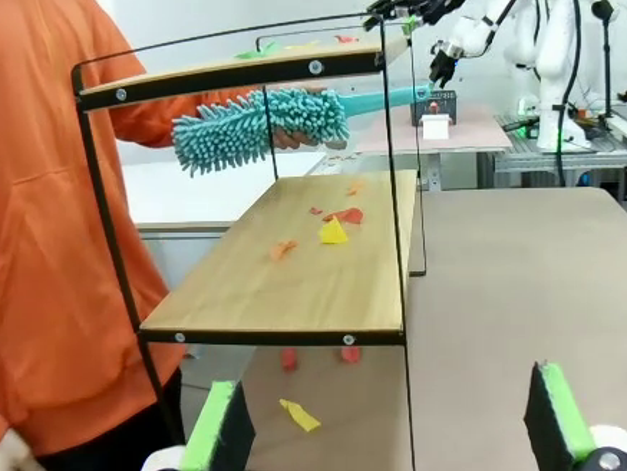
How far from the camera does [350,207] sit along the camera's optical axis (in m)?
0.57

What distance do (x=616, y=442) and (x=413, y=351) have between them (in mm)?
494

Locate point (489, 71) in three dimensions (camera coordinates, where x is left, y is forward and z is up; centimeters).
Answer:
(-115.4, 317.8, 108.6)

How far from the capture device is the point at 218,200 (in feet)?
4.10

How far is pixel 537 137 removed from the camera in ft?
6.54

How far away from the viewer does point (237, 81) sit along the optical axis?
0.29 m

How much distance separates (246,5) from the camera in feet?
10.78

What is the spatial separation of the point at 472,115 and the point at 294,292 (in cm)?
213.8

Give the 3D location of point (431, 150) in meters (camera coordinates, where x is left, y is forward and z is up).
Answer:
(-0.438, 1.894, 0.320)

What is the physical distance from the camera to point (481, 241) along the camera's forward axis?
32.50 inches

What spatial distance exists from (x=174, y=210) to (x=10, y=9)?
74.9 centimetres

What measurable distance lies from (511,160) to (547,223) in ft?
3.72

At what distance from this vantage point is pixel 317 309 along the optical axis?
1.222 feet

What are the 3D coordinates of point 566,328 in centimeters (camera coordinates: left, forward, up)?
(-30.2, 56.9, -11.3)

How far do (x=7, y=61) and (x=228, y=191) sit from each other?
0.85 metres

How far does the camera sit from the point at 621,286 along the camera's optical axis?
2.080 ft

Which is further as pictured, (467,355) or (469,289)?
(469,289)

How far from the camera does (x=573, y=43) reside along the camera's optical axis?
169.4 centimetres

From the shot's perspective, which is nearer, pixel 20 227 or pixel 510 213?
pixel 20 227

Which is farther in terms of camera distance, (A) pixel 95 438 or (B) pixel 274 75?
(A) pixel 95 438

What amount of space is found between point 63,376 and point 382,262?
407mm

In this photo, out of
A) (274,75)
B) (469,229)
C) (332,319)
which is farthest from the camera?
(469,229)

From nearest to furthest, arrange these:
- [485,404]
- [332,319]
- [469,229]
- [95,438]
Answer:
[332,319]
[485,404]
[95,438]
[469,229]
